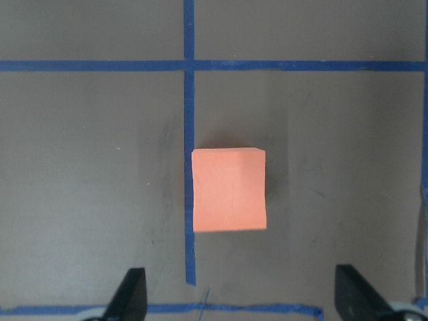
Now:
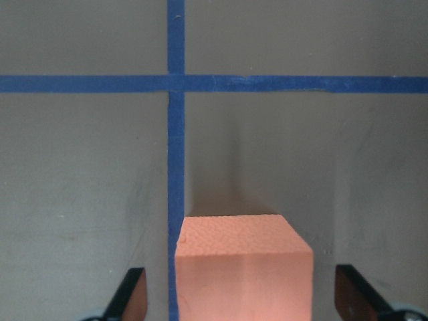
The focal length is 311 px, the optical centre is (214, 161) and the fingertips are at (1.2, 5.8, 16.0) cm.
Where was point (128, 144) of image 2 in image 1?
[159, 103]
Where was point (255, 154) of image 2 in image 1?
[238, 110]
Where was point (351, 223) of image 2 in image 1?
[298, 154]
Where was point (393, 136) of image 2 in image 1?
[323, 98]
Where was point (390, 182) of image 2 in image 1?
[322, 127]
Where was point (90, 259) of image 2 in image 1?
[135, 176]
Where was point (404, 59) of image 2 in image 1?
[329, 49]
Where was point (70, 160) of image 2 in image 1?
[124, 113]
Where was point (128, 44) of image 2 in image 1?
[159, 41]
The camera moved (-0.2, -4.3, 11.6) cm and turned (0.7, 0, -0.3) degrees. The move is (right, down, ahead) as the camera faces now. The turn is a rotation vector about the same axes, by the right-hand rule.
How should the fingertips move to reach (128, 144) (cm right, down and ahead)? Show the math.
In image 1: (159, 103)
Lens distortion: small
With the camera's turn undone = (159, 103) rotated by (-0.7, 0, 0.3) degrees = (159, 107)
Parallax in y = 107 - 144 = -37 px
Pixels from centre = 107 - 161 = -54 px
Depth = (focal length × move down - pixels from centre × move ahead) / parallax = (311 × (-4.3) - (-54) × 11.6) / (-37) = (-1337.3 - (-626.4)) / (-37) = -710.9 / (-37) = 19.2 cm
Right of the camera = (x - centre x) × depth / focal length = (128 - 214) × 19.2 / 311 = -5.3 cm
Down from the camera = (y - centre y) × depth / focal length = (144 - 161) × 19.2 / 311 = -1.0 cm
From the fingertips = (right, down, depth) - fingertips = (-5.3, -1.0, 19.2) - (1.2, 5.8, 16.0) = (-6.5, -6.8, 3.2) cm
If I closed now, would that point be between the fingertips? no
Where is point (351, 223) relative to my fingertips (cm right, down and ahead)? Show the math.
In image 1: (298, 154)
Lens distortion: small
With the camera's turn undone = (298, 154) rotated by (-0.7, 0, 0.3) degrees = (298, 158)
Parallax in y = 158 - 223 = -65 px
Pixels from centre = 158 - 161 = -3 px
Depth = (focal length × move down - pixels from centre × move ahead) / parallax = (311 × (-4.3) - (-3) × 11.6) / (-65) = (-1337.3 - (-34.8)) / (-65) = -1302.5 / (-65) = 20.0 cm
Right of the camera = (x - centre x) × depth / focal length = (351 - 214) × 20.0 / 311 = 8.8 cm
Down from the camera = (y - centre y) × depth / focal length = (223 - 161) × 20.0 / 311 = 4.0 cm
From the fingertips = (right, down, depth) - fingertips = (8.8, 4.0, 20.0) - (1.2, 5.8, 16.0) = (7.6, -1.8, 4.0) cm
If I closed now, would that point be between the fingertips? no
